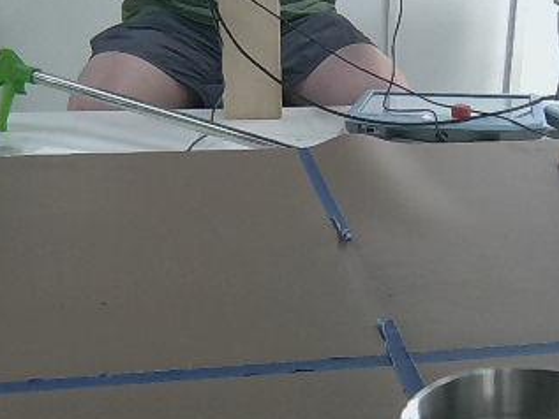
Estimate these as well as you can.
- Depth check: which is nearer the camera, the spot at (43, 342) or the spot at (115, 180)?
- The spot at (43, 342).
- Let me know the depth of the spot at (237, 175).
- 67.6 cm.
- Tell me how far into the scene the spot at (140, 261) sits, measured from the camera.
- 50.4 cm.
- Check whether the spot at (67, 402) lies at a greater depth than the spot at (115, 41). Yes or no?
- No.
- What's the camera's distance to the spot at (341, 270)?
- 48.1 cm.
